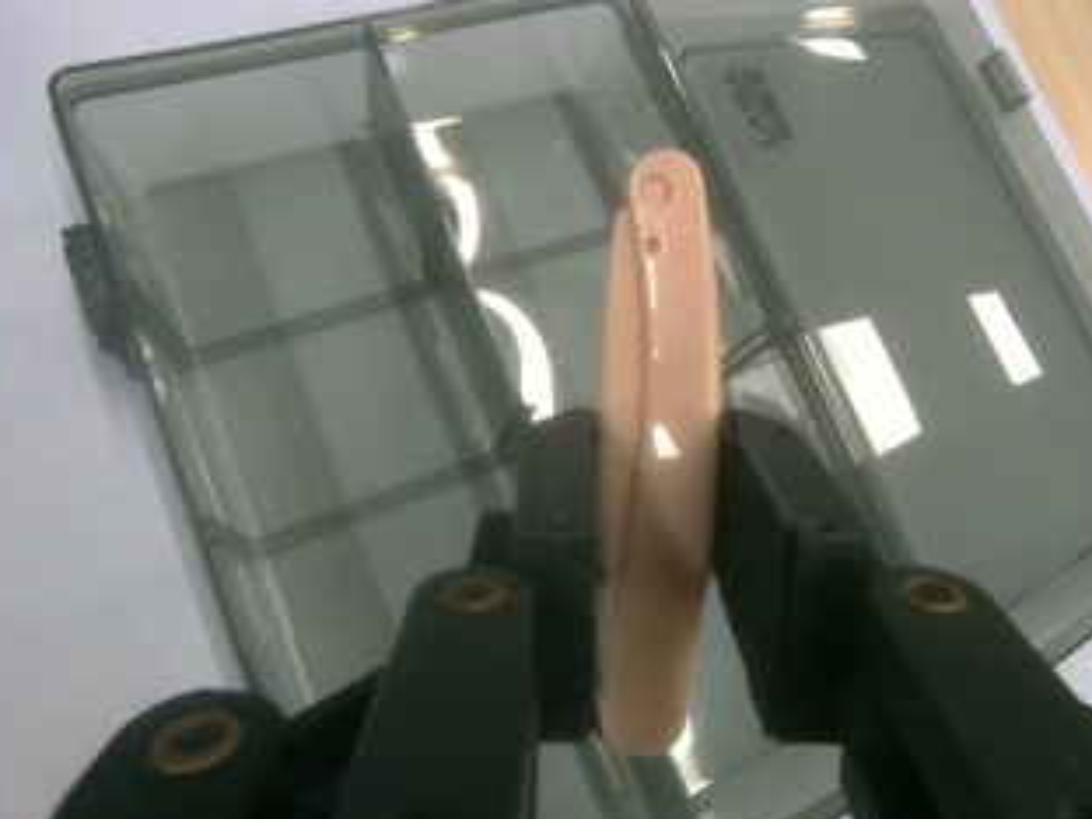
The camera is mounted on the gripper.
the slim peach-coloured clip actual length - 7.2 centimetres
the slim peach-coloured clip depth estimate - 8.5 centimetres
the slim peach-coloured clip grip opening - 1.3 centimetres
